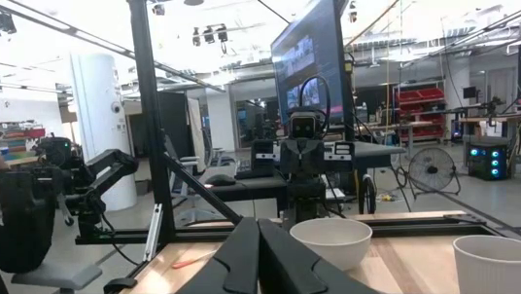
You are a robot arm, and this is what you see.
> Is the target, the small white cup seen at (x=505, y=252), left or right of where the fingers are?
Right, I think.
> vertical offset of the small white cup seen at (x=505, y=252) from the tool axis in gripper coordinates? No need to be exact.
Shift 17 centimetres down.
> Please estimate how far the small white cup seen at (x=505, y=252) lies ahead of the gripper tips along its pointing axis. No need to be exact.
About 24 centimetres along the axis.
